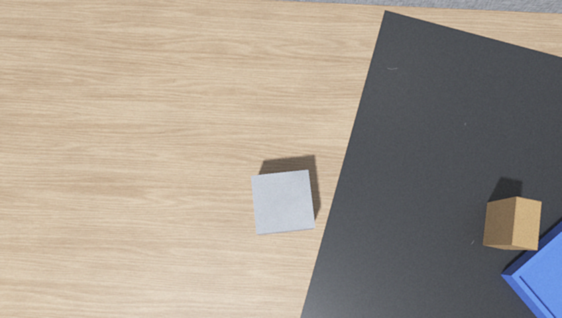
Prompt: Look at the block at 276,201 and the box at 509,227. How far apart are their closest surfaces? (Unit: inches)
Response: 6.9

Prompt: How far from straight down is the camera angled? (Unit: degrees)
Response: 11

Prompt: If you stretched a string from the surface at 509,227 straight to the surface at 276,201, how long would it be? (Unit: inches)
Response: 8.4

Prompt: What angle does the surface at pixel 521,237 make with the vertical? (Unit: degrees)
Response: 90

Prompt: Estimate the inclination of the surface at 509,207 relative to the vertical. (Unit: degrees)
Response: 0

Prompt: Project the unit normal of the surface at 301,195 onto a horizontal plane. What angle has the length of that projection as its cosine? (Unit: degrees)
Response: 90

